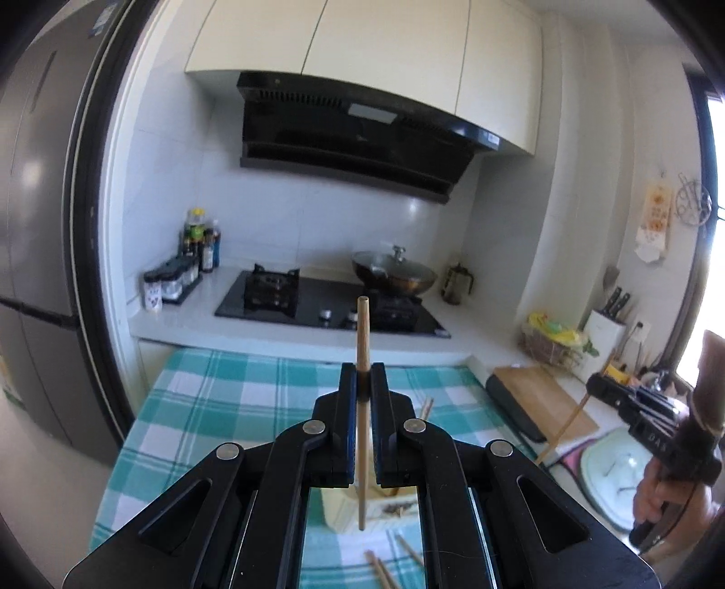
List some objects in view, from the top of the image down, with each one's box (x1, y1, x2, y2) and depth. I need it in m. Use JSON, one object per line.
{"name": "black range hood", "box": [237, 71, 500, 203], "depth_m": 0.846}
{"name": "glass seasoning jar", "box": [201, 228, 214, 273], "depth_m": 0.991}
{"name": "glass seasoning jar", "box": [177, 256, 194, 288], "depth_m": 0.784}
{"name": "metal kettle", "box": [441, 263, 474, 305], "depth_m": 1.238}
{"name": "black gas stove", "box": [215, 265, 450, 338], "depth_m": 0.868}
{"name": "glass seasoning jar", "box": [160, 266, 183, 301], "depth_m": 0.687}
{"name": "glass seasoning jar", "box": [143, 270, 163, 312], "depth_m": 0.609}
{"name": "wooden cutting board", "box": [493, 367, 598, 441], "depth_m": 0.614}
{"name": "white knife block", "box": [321, 448, 419, 534], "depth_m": 0.287}

